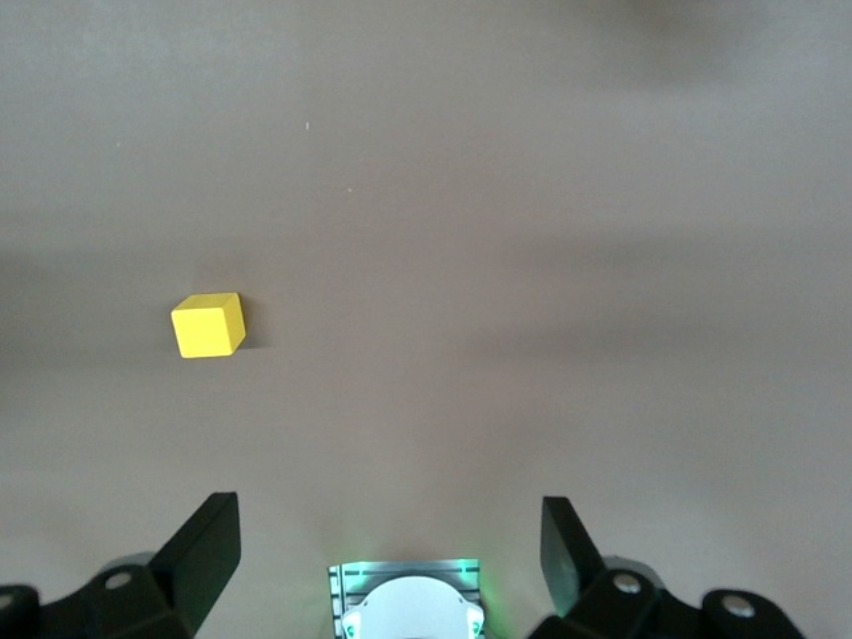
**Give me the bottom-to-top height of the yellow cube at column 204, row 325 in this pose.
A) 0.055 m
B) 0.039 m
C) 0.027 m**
A

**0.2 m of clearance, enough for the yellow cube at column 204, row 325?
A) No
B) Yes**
B

